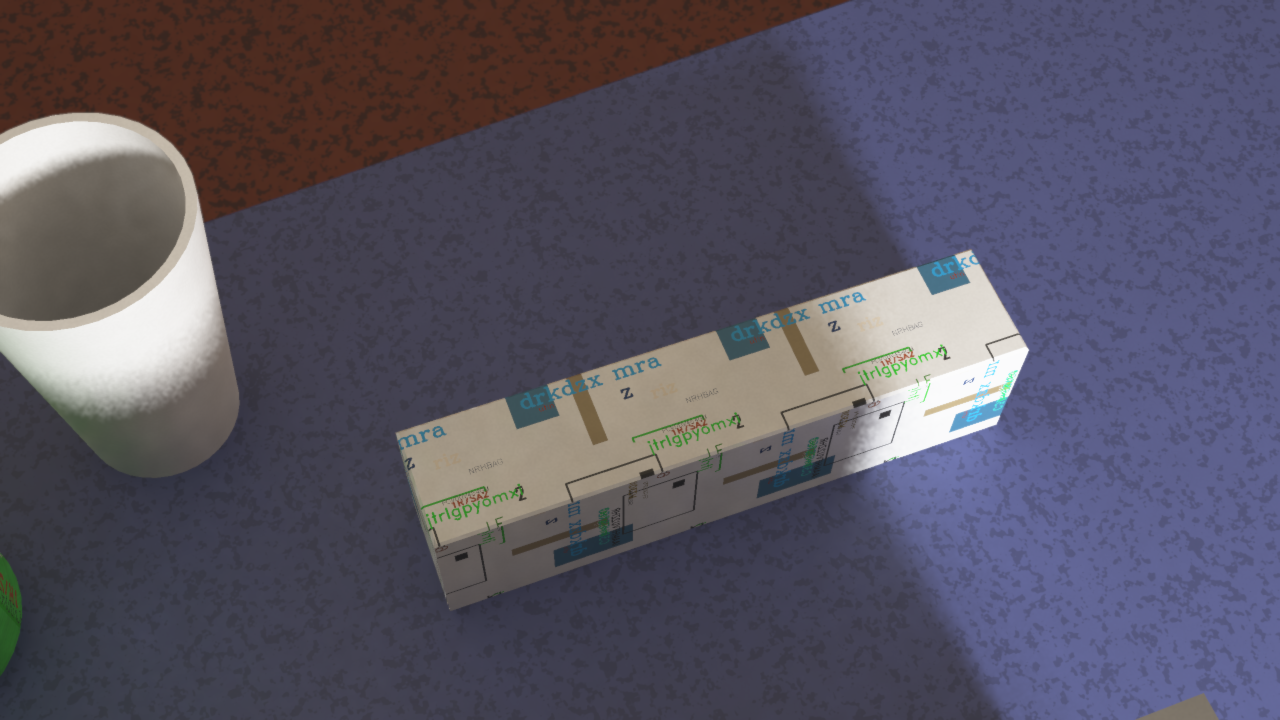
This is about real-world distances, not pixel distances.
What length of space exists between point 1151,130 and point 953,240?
0.290 feet

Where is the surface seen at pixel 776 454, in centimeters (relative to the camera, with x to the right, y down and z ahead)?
(4.0, 2.7, 46.8)

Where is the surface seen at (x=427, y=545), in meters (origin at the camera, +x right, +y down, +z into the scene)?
(-0.064, 0.056, 0.490)

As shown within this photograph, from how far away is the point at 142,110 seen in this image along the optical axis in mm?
1393

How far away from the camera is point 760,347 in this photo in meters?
0.470

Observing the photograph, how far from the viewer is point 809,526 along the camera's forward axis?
49.4 cm

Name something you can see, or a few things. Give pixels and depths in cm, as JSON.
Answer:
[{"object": "box", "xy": [709, 426], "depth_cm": 45.6}]

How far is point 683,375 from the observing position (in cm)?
46.5

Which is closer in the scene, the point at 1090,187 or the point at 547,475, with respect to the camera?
the point at 547,475

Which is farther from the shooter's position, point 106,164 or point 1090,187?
point 1090,187

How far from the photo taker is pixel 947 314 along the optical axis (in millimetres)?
476

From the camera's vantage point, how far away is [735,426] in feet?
1.498

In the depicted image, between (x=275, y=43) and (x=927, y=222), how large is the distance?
1.003 meters

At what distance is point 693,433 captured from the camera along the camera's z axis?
0.455m

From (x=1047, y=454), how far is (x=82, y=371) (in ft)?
0.943

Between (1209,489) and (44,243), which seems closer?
(44,243)

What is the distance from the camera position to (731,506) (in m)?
0.489

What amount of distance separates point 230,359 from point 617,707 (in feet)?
0.515
